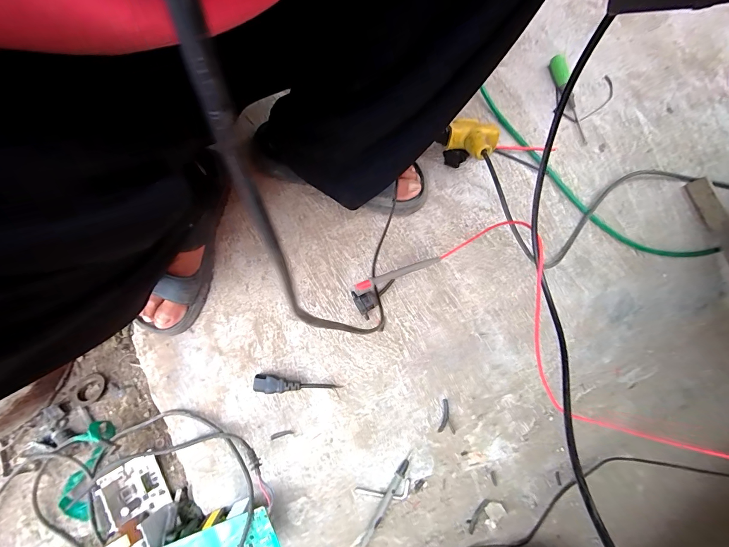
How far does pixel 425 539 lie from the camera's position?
18.01 inches

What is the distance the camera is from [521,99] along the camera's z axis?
23.47 inches

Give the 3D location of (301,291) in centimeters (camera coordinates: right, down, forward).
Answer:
(-9.4, 2.7, 49.1)

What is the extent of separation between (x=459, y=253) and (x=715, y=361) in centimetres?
44.8

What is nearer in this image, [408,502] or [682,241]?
[408,502]

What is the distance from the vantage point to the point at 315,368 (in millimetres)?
469

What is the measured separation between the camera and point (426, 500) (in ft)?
1.547

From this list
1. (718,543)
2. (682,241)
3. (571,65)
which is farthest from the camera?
(571,65)

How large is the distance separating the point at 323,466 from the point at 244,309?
248 mm

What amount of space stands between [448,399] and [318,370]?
19.6 cm

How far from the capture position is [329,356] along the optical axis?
47.0 cm

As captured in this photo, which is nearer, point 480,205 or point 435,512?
point 435,512

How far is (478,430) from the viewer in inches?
19.26

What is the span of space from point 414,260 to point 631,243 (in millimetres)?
372

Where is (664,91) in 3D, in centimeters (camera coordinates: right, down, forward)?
(54.9, -33.3, 59.9)

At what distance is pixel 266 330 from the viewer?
0.479 meters

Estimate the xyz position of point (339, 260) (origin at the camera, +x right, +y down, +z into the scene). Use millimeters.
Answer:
(-39, -21, 509)

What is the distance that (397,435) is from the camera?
470 millimetres

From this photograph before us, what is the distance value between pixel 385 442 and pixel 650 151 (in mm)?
654

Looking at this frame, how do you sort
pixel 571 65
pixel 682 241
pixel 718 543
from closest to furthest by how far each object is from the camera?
pixel 718 543 < pixel 682 241 < pixel 571 65

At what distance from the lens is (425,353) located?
489mm

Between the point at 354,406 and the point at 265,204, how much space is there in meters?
0.336

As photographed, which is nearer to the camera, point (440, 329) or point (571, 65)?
point (440, 329)
